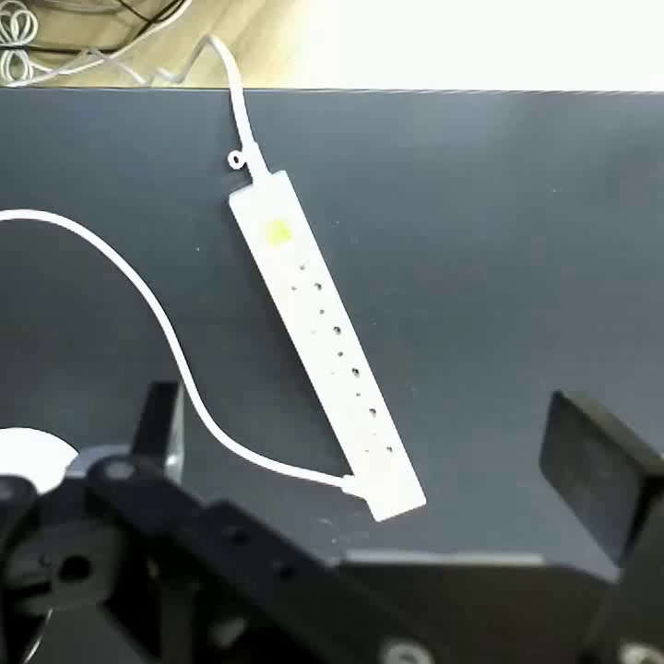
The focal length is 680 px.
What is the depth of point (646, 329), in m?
0.601
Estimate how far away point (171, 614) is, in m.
0.098
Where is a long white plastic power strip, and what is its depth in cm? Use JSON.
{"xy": [266, 208], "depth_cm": 53.3}
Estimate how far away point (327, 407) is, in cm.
60.4
